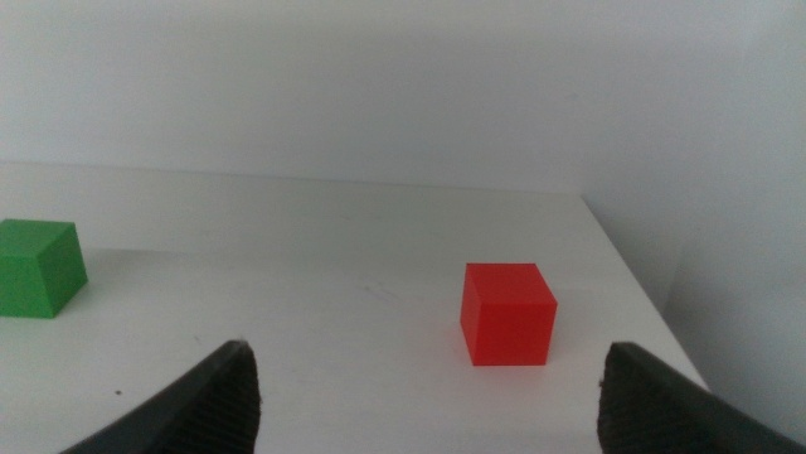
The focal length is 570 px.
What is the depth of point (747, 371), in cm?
55.1
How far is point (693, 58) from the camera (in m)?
0.594
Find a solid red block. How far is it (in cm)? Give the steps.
Pixel: (508, 298)
Edge pixels: (508, 264), (508, 365)
Span in pixels = 365 - 264 = 101 px
Physical span ≈ 6.7 cm
Distance from the camera = focal length * physical span / span in pixels = 570 * 6.7 / 101 = 37.8 cm
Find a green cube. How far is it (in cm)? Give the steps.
Pixel: (43, 271)
Edge pixels: (43, 221), (43, 317)
Span in pixels = 317 - 221 = 96 px
Physical span ≈ 6.9 cm
Distance from the camera = focal length * physical span / span in pixels = 570 * 6.9 / 96 = 41.0 cm
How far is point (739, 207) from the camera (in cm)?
57.7
